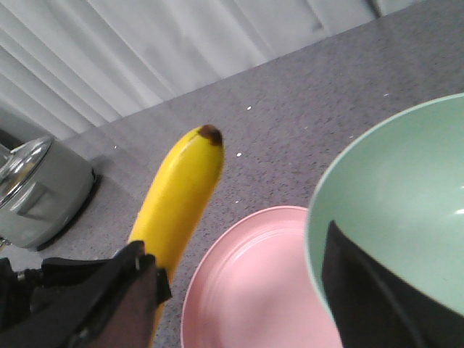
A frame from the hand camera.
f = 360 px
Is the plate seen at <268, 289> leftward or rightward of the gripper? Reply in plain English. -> To center on the plate seen at <268, 289>, the arm must translate right.
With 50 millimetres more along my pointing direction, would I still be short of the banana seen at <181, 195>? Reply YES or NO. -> YES
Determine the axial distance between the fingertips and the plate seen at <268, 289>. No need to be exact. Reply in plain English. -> In the pointing direction, the distance still to close between the jaws and the plate seen at <268, 289> is 20 centimetres.
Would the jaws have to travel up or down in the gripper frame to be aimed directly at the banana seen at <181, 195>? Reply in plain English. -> In gripper coordinates, the vertical direction toward the banana seen at <181, 195> is down.
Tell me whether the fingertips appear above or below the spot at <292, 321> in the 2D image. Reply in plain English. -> In the 2D image, the fingertips are above the spot at <292, 321>.
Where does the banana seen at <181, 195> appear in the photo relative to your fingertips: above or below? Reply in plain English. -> The banana seen at <181, 195> appears above the fingertips in the photo.
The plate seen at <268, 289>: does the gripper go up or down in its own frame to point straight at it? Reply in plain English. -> In the end effector's frame, pointing straight at the plate seen at <268, 289> requires the gripper to move down.
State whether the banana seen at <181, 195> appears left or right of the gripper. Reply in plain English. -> To line up with the banana seen at <181, 195>, the gripper must shift left.
